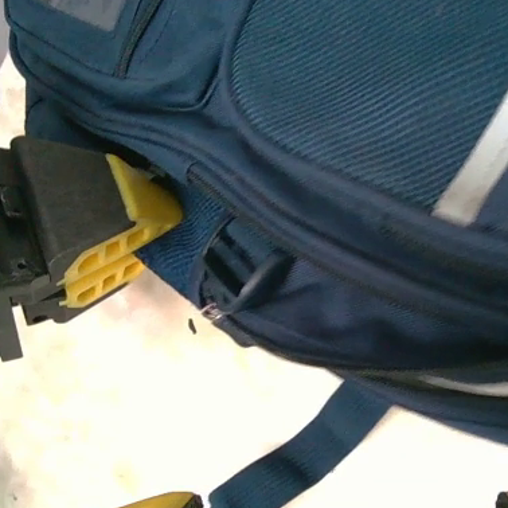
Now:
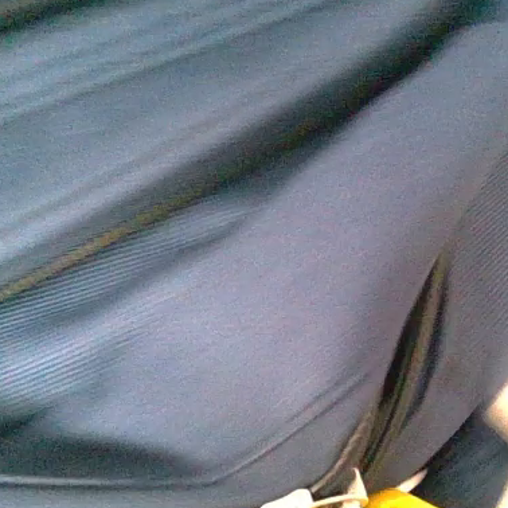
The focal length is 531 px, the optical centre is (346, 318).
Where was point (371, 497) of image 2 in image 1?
moved
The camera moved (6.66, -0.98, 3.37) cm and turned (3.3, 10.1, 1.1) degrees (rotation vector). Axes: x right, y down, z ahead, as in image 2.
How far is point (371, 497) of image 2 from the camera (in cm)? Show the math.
Same point in image 1: it moved, so can't triangulate
Depth by eye ≈ 8.7 cm
